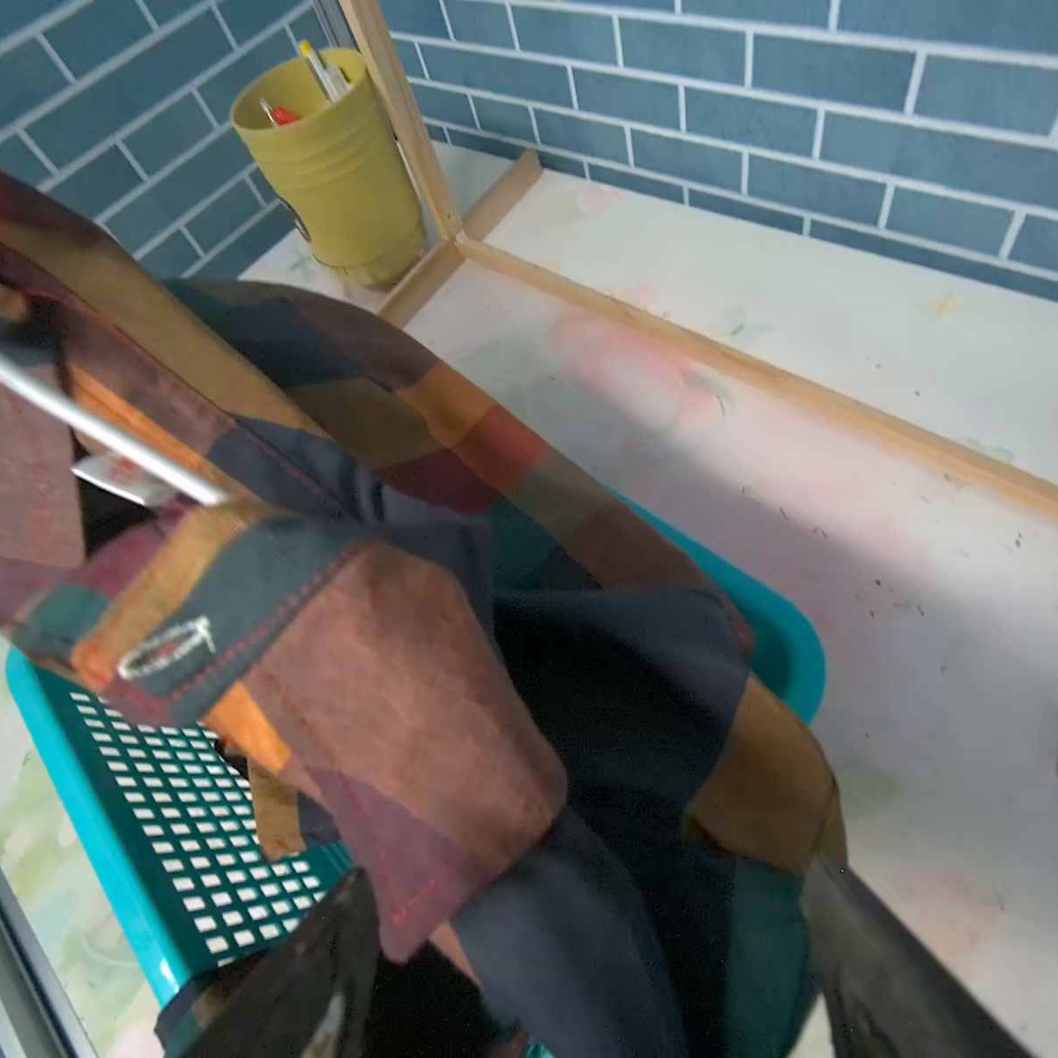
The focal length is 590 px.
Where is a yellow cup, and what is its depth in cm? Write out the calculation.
Pixel: (331, 163)
Edge pixels: (281, 197), (397, 149)
Span in pixels = √((397 − 281)² + (197 − 149)²) = 126 px
Actual span ≈ 10.3 cm
Distance = focal length × actual span ÷ span in pixels = 590 × 10.3 ÷ 126 = 48.2 cm
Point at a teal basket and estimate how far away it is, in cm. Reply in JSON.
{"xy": [153, 795], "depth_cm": 29.0}
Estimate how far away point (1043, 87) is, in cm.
36.9
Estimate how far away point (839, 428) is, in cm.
41.9
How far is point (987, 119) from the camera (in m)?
0.398
